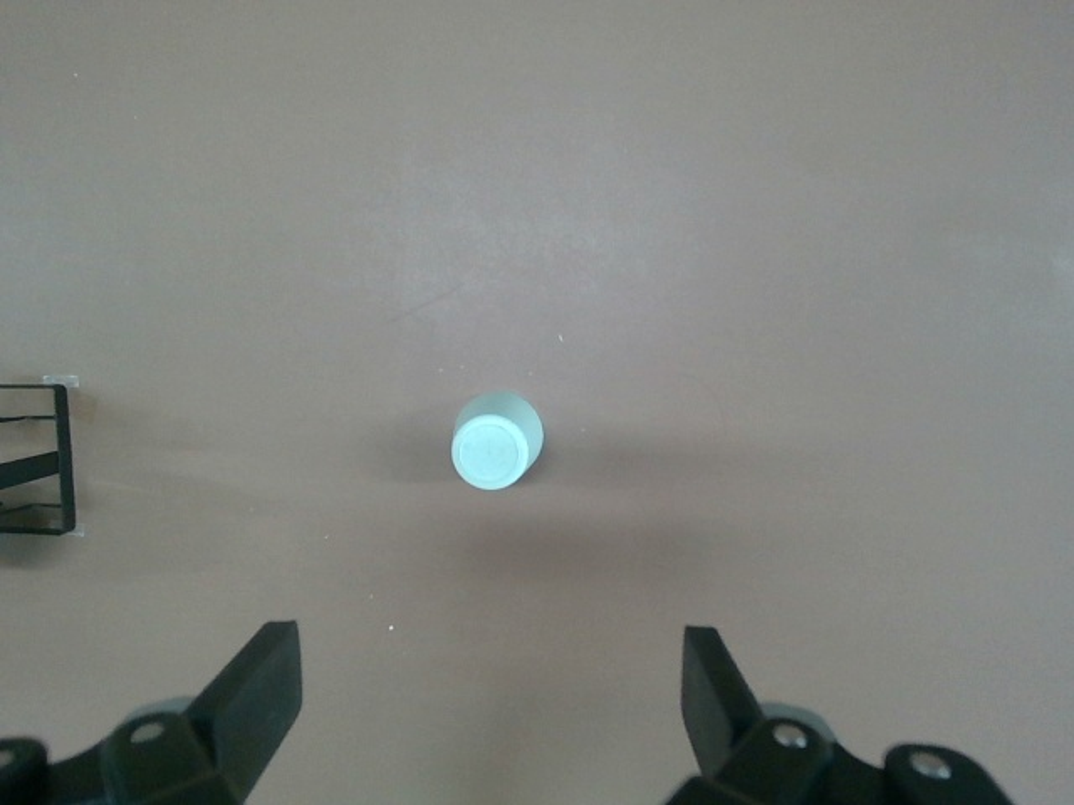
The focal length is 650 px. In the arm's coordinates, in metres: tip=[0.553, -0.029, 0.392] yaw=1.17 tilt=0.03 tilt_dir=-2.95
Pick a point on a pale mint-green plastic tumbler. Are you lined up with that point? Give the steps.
Pale mint-green plastic tumbler: pixel (495, 443)
Spot straight below the gripper: (531, 444)
Gap right in the image ≈ -0.026 m
Gap up in the image ≈ 0.004 m
Image right, in the arm's axes = (cos(yaw), sin(yaw)) = (cos(1.17), sin(1.17)) = (0.390, 0.921)
Image up, in the arm's axes = (-sin(yaw), cos(yaw)) = (-0.921, 0.390)
Move = gap right · image right + gap up · image up = -0.026 · (0.390, 0.921) + 0.004 · (-0.921, 0.390) = (-0.014, -0.022) m
Target = tip + move = (0.553, -0.029) + (-0.014, -0.022) = (0.539, -0.051) m
Distance to move = √((-0.014)² + (-0.022)²) = 0.026 m
Lined up (within 0.02 m)? 0.026 ≥ 0.02, so no
